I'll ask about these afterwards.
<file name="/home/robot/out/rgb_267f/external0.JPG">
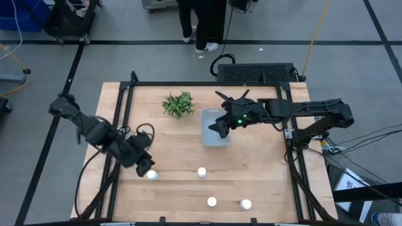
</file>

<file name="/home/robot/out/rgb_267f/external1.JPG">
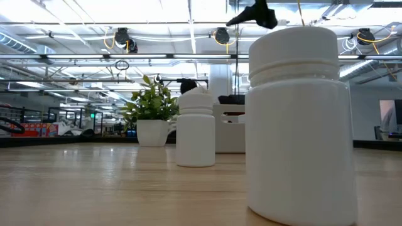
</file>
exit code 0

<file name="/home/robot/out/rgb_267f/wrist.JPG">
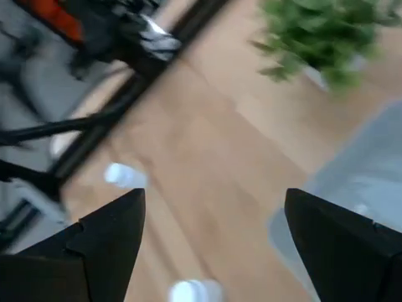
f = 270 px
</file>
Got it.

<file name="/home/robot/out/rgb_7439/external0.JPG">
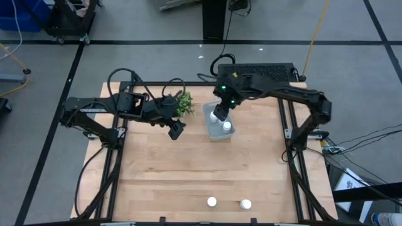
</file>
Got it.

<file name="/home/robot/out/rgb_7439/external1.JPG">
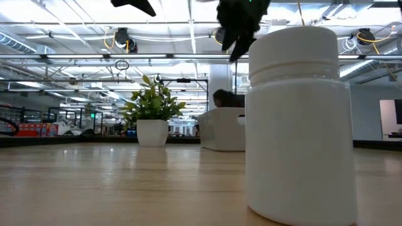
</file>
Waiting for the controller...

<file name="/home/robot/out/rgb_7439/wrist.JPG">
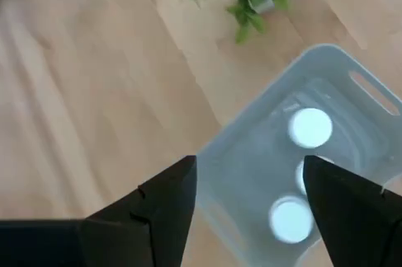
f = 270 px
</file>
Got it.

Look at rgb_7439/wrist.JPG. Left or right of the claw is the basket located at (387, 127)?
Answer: That's right.
